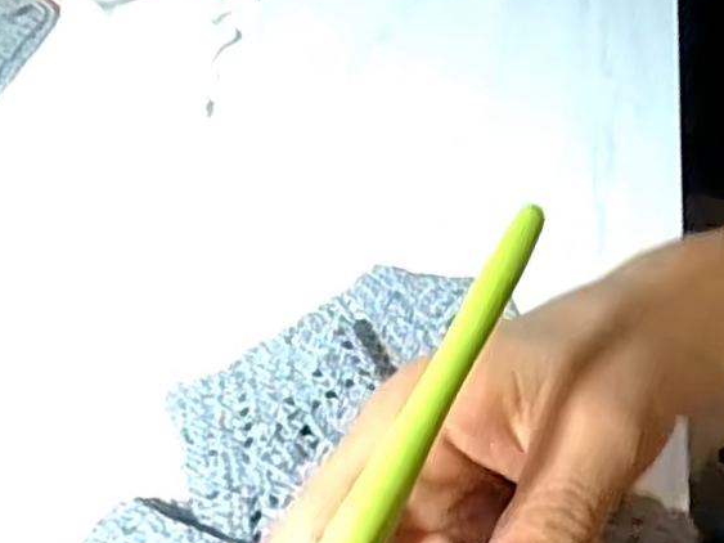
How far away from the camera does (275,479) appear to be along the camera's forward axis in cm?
30.8

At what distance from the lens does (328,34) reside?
509mm

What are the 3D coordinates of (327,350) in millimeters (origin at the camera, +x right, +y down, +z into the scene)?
(-11, 28, 338)

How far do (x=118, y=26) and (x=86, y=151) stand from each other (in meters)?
0.080

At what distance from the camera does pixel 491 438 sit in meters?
0.190

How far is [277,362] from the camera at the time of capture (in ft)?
1.178

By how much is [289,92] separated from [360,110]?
0.132ft

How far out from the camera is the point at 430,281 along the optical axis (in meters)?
0.360

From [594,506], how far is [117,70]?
395 mm

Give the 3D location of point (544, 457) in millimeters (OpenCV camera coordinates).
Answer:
(37, 37, 177)

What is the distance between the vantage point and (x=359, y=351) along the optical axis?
0.337 m

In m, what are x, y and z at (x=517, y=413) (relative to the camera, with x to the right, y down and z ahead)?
(0.034, 0.031, 0.192)

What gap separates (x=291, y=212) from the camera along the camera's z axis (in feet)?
1.611

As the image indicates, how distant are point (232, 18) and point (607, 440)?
0.407m

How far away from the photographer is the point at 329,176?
1.631 ft

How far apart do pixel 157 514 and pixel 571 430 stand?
0.172 metres

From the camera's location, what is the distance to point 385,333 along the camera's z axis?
361mm
